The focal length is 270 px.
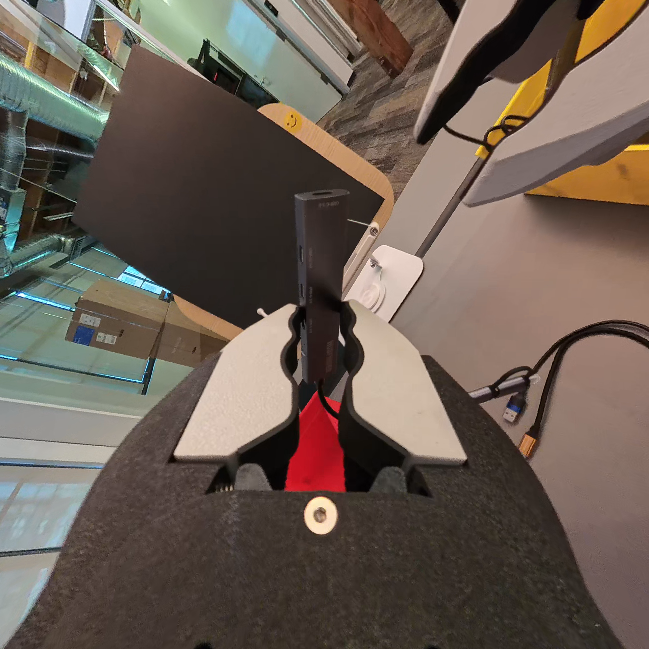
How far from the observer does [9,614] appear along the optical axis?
172.2cm

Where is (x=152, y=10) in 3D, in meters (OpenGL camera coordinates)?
(-2.477, 4.527, -3.932)

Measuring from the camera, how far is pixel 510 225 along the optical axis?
0.386m

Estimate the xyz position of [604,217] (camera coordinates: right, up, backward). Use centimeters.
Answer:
(31.1, 11.9, -30.2)

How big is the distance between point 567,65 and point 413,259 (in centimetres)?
28.4

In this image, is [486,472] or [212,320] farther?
[212,320]

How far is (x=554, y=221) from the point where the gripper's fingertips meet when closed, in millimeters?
371

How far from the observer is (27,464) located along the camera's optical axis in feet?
7.966

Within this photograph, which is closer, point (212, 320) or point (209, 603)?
point (209, 603)

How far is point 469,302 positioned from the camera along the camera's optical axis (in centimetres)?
39.6

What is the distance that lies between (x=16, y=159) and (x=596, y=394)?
15.947 ft

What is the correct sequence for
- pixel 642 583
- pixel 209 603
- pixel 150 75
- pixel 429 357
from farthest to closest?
pixel 150 75, pixel 642 583, pixel 429 357, pixel 209 603

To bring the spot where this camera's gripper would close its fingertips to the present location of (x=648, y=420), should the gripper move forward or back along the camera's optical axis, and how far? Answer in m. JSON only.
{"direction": "forward", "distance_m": 0.086}

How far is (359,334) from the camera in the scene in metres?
0.104

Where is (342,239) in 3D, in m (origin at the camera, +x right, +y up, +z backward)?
(0.007, 0.035, -0.113)

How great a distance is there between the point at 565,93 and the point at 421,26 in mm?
3585

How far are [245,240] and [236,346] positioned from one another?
35.6 centimetres

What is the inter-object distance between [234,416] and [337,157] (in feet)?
1.351

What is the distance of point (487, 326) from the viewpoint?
0.362 m

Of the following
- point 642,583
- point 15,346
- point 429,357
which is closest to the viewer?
point 429,357

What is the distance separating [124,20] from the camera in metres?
2.560

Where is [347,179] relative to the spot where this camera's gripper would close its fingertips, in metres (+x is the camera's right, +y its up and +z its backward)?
(0.034, 0.201, -0.250)

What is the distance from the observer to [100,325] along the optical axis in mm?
2684

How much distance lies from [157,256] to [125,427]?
3.219 meters

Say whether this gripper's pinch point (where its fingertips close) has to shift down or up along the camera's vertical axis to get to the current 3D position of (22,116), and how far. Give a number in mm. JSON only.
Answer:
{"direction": "up", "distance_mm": 2190}

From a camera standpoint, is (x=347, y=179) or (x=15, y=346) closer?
(x=347, y=179)

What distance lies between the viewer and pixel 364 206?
0.404 m
